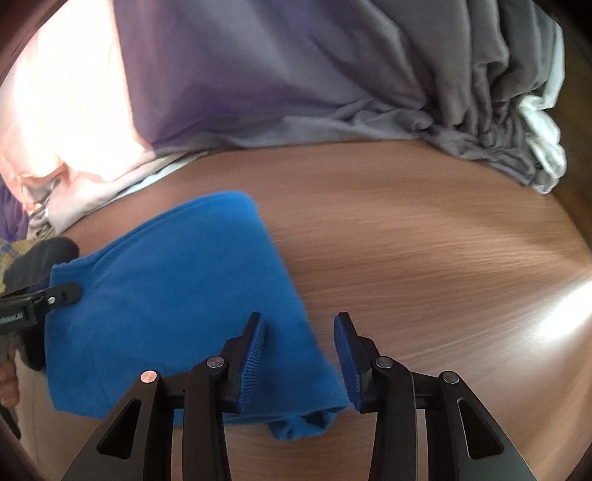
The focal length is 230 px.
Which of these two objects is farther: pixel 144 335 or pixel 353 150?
pixel 353 150

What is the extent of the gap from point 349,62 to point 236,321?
363mm

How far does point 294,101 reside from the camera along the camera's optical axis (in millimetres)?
316

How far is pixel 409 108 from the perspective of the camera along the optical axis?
0.310 meters

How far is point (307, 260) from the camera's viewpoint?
19.1cm

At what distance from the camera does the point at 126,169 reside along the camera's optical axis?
13.13 inches

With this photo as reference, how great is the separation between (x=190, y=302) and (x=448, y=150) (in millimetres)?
407

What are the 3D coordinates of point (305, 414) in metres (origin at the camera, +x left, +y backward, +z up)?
(-0.004, -0.089, -0.085)

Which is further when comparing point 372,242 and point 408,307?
point 372,242

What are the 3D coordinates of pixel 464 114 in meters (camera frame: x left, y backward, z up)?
(-0.264, -0.250, 0.205)

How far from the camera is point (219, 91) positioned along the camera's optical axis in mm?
263

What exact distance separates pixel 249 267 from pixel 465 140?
393mm

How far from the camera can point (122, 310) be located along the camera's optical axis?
0.135 meters

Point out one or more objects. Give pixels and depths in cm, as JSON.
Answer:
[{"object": "blue pants", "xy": [176, 283], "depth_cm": 14.3}]

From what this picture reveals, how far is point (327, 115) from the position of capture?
0.338 metres

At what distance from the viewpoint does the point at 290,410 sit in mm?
89

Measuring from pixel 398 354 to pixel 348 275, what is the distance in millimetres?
74

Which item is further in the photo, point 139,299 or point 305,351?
point 139,299
